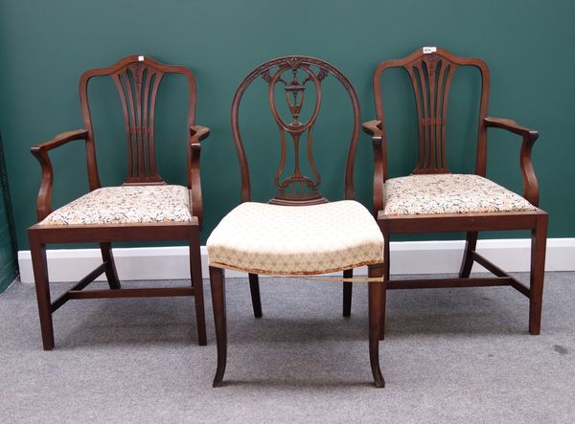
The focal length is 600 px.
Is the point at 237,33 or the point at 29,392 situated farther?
the point at 237,33

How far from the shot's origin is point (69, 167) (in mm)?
2670

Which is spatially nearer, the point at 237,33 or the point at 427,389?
the point at 427,389

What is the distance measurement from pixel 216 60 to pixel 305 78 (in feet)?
1.58

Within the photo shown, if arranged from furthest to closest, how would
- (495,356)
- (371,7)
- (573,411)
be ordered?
(371,7) > (495,356) > (573,411)

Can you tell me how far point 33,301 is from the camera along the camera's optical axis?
256cm

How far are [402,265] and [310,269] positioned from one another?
45.9 inches

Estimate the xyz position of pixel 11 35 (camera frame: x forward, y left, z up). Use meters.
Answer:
(2.54, 1.17, 0.75)

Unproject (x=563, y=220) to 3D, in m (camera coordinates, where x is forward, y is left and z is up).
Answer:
(2.76, -1.27, -0.04)

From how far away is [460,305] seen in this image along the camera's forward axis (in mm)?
2441

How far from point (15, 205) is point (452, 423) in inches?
82.8

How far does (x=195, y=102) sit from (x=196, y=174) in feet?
1.41

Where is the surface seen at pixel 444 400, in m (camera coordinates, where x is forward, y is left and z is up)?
(1.77, -0.46, -0.56)

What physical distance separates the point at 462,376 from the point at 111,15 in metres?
1.98

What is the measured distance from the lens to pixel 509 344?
2.11 meters

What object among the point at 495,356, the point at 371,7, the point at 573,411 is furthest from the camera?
the point at 371,7

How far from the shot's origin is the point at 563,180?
271 cm

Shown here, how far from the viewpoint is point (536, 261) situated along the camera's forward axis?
2090 mm

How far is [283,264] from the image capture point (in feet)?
5.59

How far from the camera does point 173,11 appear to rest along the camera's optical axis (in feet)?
8.27

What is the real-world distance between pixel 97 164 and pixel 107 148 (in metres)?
0.09

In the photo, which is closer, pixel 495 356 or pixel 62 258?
pixel 495 356

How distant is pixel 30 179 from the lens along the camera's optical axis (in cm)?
270
